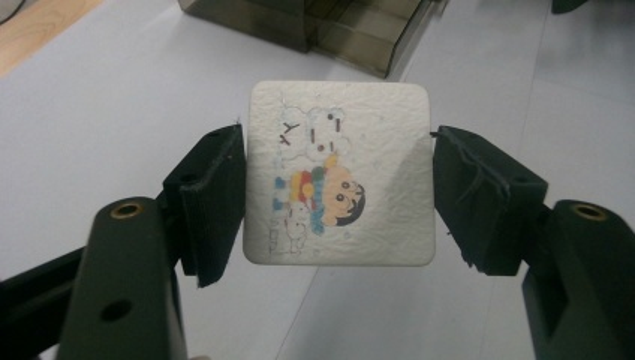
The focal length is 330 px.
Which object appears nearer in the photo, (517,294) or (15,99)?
(517,294)

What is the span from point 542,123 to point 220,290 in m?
0.248

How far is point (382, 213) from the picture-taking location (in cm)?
9.6

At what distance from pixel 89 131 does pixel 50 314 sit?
8.62 inches

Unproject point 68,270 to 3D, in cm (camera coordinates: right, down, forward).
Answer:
(-5.3, 1.9, 6.8)

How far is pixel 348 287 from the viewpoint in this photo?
0.588ft

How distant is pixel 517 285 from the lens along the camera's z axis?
7.04 inches

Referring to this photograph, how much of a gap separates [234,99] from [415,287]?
0.601 feet

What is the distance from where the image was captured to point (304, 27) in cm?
25.0

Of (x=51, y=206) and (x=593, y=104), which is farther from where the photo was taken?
(x=593, y=104)

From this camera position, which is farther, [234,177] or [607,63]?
[607,63]

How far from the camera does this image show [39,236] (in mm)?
199

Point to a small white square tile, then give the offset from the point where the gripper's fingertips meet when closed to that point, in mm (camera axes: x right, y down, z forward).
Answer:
[339,180], offset (2, 5, -9)

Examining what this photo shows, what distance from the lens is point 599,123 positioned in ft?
0.775

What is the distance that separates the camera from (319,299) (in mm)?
176

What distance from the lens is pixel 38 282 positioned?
0.214 feet

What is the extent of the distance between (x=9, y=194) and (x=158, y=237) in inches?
8.90

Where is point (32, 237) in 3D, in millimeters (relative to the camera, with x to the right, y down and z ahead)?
(-176, 35, 199)
